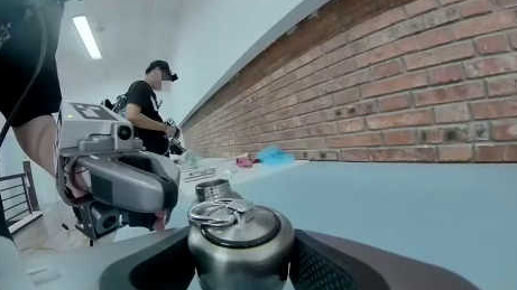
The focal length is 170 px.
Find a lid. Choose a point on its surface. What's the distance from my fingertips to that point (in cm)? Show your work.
Where the fingertips would meet: pixel (232, 234), depth ≈ 10.7 cm
Lid: pixel (231, 223), depth ≈ 7.7 cm
Ahead = object depth − fingertip depth = 7.7 − 10.7 = -3.0 cm
Right of the fingertips ≈ 0.2 cm
Down from the fingertips ≈ -2.0 cm
Distance = √(ahead² + right² + down²) = √((-3.0)² + 0.2² + (-2.0)²) = 3.6 cm
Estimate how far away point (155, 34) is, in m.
2.52
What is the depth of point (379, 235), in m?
0.19
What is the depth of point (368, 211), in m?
0.26
